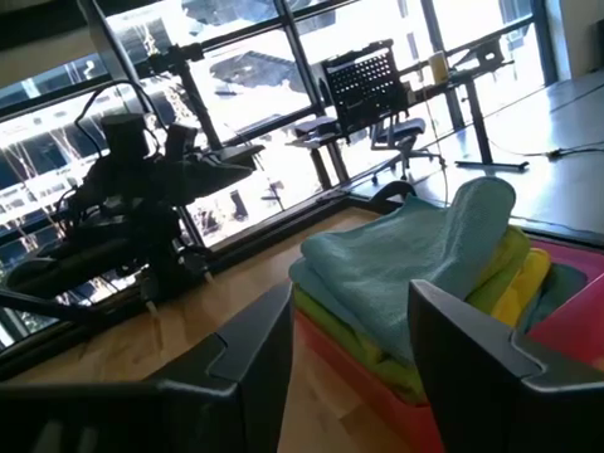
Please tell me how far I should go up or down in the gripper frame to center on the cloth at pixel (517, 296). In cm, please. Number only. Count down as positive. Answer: 10.2
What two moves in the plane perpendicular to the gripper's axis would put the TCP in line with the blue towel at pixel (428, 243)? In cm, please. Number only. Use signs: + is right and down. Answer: [8.7, 8.1]
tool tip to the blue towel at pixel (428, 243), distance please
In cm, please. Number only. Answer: 25.8
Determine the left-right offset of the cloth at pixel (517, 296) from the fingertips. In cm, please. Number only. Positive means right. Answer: 14.4
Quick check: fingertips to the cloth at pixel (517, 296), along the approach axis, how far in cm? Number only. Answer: 17.6
